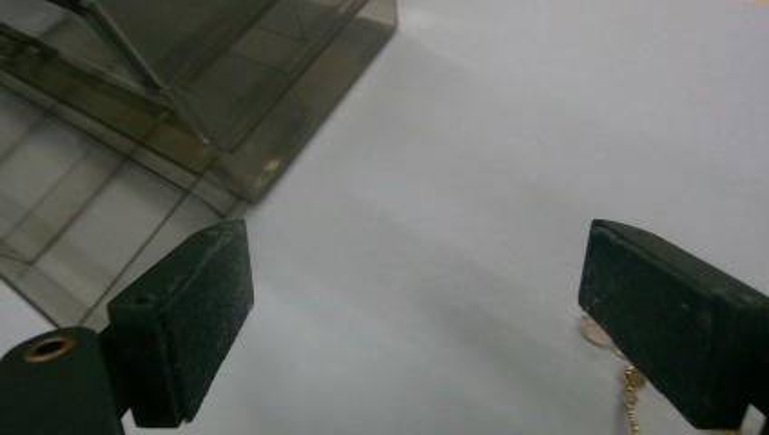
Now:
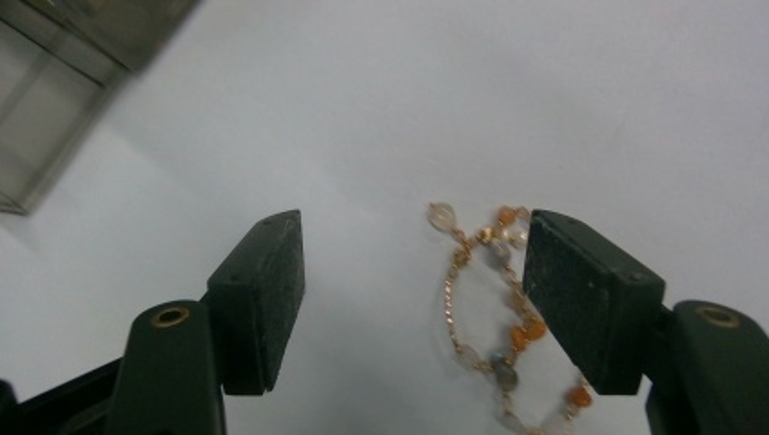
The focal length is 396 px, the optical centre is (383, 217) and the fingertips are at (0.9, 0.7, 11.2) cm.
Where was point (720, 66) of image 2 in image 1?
out of view
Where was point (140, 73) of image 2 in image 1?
[258, 204]
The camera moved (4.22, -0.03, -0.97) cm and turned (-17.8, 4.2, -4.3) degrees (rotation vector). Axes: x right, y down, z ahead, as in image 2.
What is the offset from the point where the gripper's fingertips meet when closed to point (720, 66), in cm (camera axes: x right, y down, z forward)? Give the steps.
In image 1: out of view, so can't triangulate
Depth by eye ≈ 17.6 cm
Right of the camera ≈ 15.1 cm
Down from the camera ≈ -6.8 cm
Offset = (right, down, depth) − fingertips = (15.1, -6.8, 17.6) − (0.9, 0.7, 11.2) = (14.2, -7.5, 6.4) cm
Between the fingers? no
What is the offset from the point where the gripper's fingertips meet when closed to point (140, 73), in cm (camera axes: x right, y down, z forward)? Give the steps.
In image 1: (258, 204)
Lens distortion: small
Corrected for the turn = (258, 204) rotated by (17.8, -4.2, 4.3) degrees = (222, 61)
Disparity in x = 222 − 140 = 82 px
Pixels from centre = 222 − 383 = -161 px
Depth = (focal length × move right − pixels from centre × move ahead) ÷ disparity = (396 × 4.22 − (-161) × (-0.97)) ÷ 82 = (1671.12 − 156.17) ÷ 82 = 1514.95 ÷ 82 = 18.5 cm
Right of the camera ≈ -11.5 cm
Down from the camera ≈ -6.8 cm
Offset = (right, down, depth) − fingertips = (-11.5, -6.8, 18.5) − (0.9, 0.7, 11.2) = (-12.4, -7.5, 7.3) cm
Between the fingers? no
